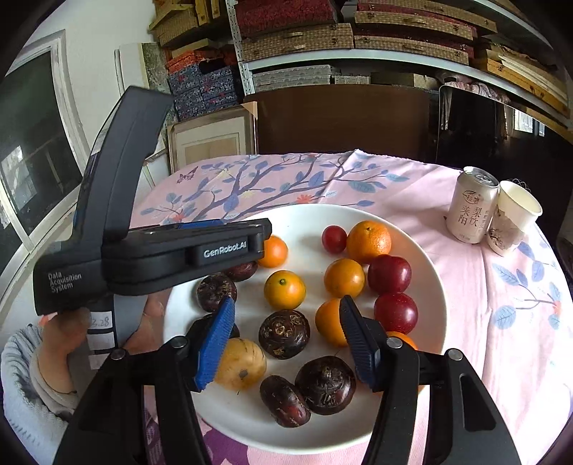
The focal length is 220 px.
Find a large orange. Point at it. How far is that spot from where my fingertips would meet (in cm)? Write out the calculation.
Where the fingertips would meet: at (289, 304), depth: about 12.9 cm
Large orange: at (275, 247), depth: about 21.8 cm
Ahead = object depth - fingertip depth = 21.8 - 12.9 = 8.9 cm
Right of the fingertips: about -1.3 cm
Down from the fingertips: about -3.3 cm
Straight-line distance = sqrt(ahead^2 + right^2 + down^2) = sqrt(8.9^2 + (-1.3)^2 + (-3.3)^2) = 9.6 cm
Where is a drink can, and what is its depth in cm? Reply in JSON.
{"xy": [474, 200], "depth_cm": 18.6}
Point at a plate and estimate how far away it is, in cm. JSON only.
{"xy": [239, 415], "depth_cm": 11.9}
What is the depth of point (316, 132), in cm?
92.8
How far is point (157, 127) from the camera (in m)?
0.080
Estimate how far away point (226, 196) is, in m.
0.387
